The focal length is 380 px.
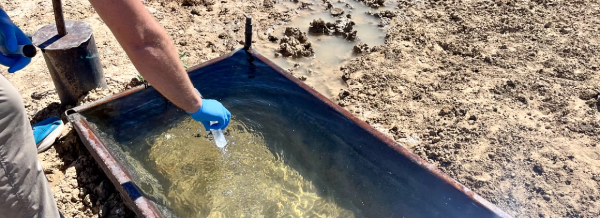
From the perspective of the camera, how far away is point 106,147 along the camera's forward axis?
199 centimetres

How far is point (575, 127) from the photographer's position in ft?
9.17

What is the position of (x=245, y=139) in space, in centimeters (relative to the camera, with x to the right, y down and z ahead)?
(-38, 22, 264)

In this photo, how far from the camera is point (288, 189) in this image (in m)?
2.37

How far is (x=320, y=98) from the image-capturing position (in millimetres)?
2305

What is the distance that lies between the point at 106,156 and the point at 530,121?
114 inches

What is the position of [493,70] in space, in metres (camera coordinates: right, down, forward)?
(1.77, -0.35, 3.43)

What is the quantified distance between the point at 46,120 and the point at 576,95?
4.02 metres

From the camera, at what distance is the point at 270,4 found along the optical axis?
4.43m

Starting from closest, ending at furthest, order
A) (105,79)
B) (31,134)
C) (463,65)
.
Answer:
(31,134)
(105,79)
(463,65)

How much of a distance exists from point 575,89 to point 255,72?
2636mm

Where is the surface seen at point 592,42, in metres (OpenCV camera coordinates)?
(2.85, -0.64, 3.65)

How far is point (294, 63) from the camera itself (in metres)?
3.62

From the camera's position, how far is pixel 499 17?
414cm

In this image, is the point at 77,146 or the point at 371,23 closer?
the point at 77,146

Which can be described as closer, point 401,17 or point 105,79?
point 105,79

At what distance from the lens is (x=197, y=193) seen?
7.50ft

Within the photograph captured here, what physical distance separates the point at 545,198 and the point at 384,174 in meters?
1.10

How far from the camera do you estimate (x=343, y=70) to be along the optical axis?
3580 mm

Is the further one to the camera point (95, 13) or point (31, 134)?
point (95, 13)

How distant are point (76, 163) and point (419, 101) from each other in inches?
101

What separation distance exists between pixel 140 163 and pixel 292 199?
3.12 feet

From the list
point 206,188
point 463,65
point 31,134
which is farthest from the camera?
point 463,65
